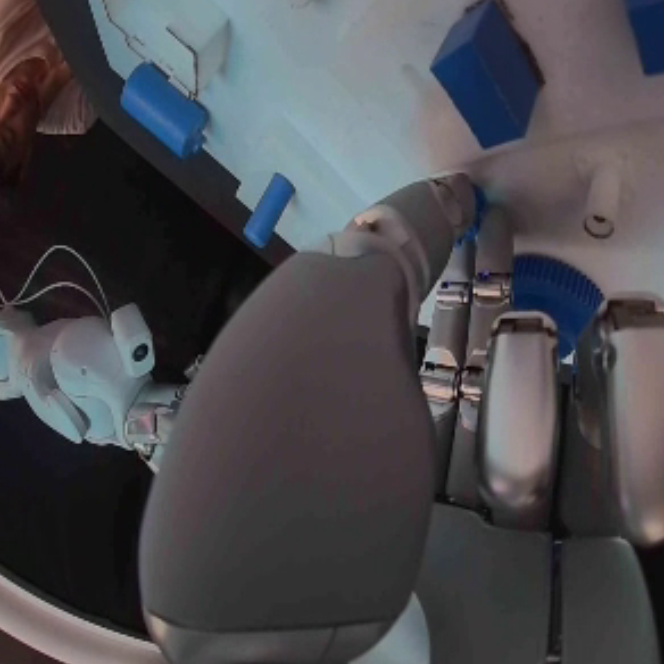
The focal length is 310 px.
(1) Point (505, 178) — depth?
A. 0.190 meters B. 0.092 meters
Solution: B. 0.092 meters
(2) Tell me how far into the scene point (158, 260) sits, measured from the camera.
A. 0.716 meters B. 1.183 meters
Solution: A. 0.716 meters
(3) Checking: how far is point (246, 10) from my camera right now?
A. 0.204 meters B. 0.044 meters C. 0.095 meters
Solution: C. 0.095 meters
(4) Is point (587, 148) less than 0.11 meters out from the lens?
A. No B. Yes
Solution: B. Yes
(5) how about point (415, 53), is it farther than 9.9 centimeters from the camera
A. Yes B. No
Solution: B. No
